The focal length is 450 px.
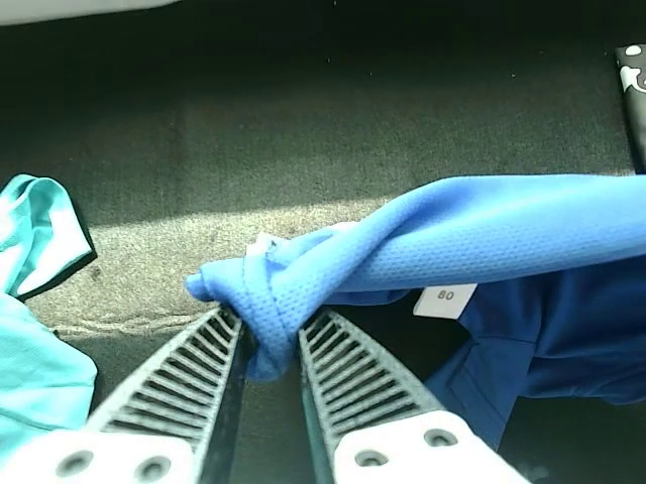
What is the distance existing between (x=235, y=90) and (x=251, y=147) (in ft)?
0.209

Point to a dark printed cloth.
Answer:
(633, 81)

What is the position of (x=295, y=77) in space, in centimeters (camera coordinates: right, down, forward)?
(-2.6, -15.3, 42.5)

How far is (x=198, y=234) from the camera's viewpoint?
1.239ft

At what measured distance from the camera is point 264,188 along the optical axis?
1.279 ft

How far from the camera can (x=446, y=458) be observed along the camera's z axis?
0.073m

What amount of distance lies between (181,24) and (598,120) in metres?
0.395

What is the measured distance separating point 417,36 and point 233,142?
0.651 ft

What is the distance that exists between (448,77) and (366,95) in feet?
0.247

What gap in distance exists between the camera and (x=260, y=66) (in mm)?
432

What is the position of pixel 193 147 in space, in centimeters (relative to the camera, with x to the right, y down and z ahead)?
(-11.6, -8.3, 40.8)

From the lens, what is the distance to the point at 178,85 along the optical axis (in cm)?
43.1

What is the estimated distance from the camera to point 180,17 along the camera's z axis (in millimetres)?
457

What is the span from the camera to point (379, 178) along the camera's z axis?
384mm

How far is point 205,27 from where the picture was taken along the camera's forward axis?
1.478ft

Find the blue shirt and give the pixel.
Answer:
(473,238)

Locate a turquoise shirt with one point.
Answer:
[34, 352]
